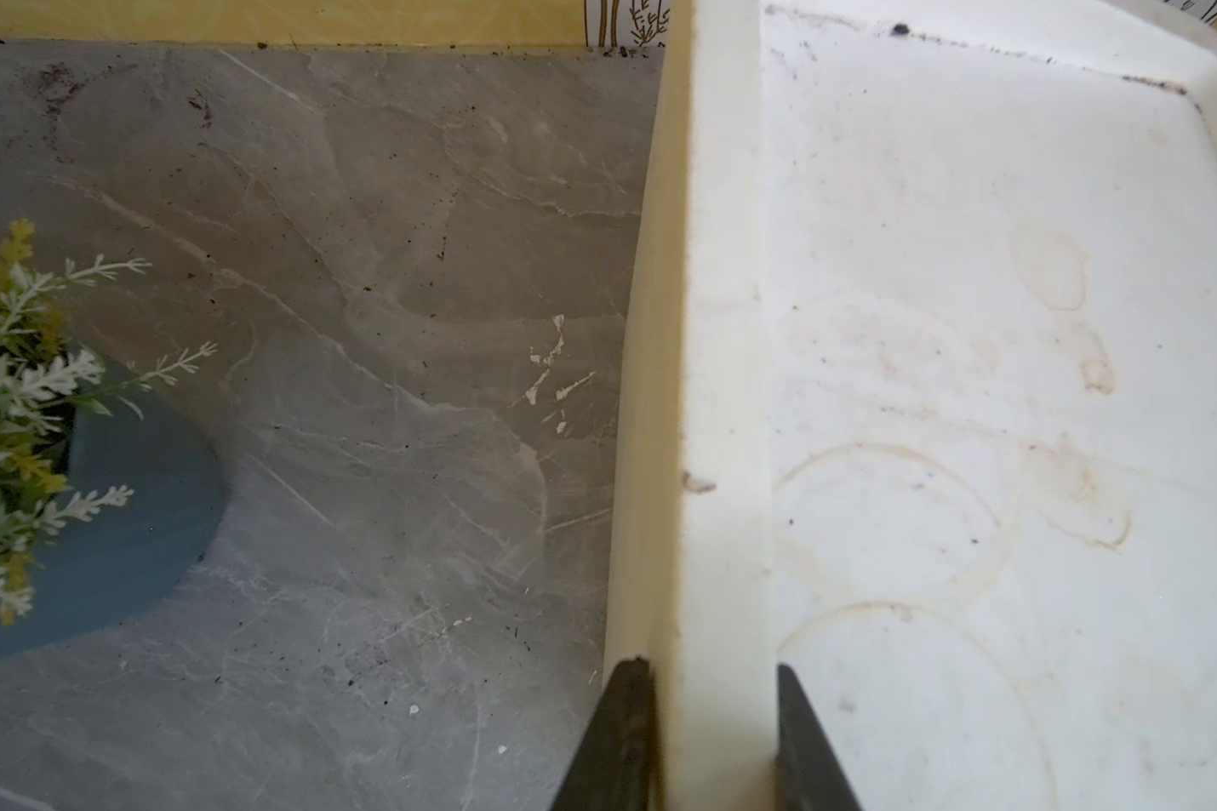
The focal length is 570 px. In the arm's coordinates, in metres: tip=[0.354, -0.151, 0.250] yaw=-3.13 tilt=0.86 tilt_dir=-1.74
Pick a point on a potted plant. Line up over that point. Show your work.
Potted plant: at (29, 459)
Spot straight below the gripper: (691, 697)
Error right in the image ≈ -0.186 m
Error up in the image ≈ 0.053 m
Image right, in the arm's axes = (cos(yaw), sin(yaw)) = (cos(-3.13), sin(-3.13)) = (-1.000, -0.012)
Image up, in the arm's axes = (-sin(yaw), cos(yaw)) = (0.012, -1.000)
Move = error right * image right + error up * image up = -0.186 * (-1.000, -0.012) + 0.053 * (0.012, -1.000) = (0.187, -0.051) m
Target = tip + move = (0.354, -0.151) + (0.187, -0.051) = (0.541, -0.202) m
Distance to move = sqrt(0.187^2 + (-0.051)^2) = 0.194 m
Already lined up (within 0.02 m)? 0.194 >= 0.02, so no
